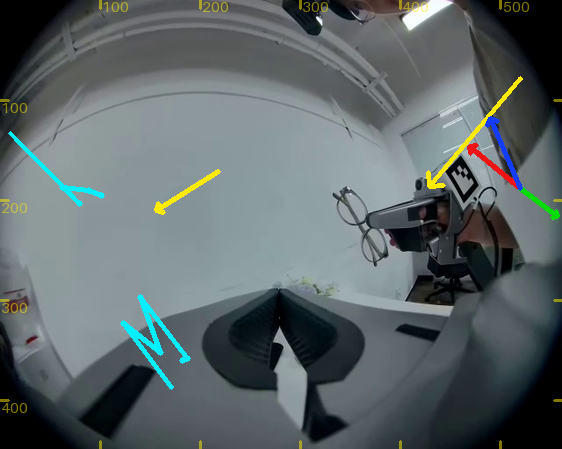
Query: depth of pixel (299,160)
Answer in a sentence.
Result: The depth is 71.2 cm.
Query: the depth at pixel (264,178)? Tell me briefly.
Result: 59.8 cm, roughly.
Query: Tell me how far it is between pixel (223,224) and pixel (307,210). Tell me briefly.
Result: About 41.0 cm.
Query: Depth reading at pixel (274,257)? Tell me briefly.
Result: Around 55.1 cm.
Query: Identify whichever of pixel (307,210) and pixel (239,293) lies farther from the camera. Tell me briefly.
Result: Looks like pixel (307,210).
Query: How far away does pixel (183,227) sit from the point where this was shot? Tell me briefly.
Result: 41.9 cm, roughly.
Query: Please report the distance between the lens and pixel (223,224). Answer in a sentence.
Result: It's about 48.5 cm away.
